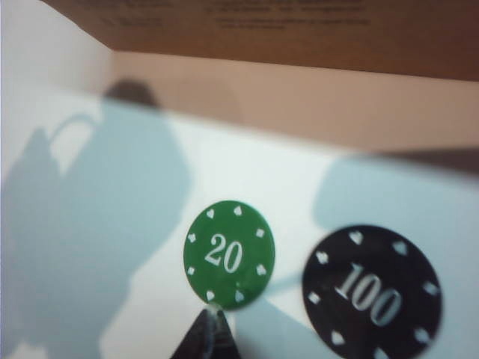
[request] Sideways distance, fingertips to the green chip?
[reply] 3 mm to the right
[request] what is distance of the green chip to the camera
[reply] Around 124 mm
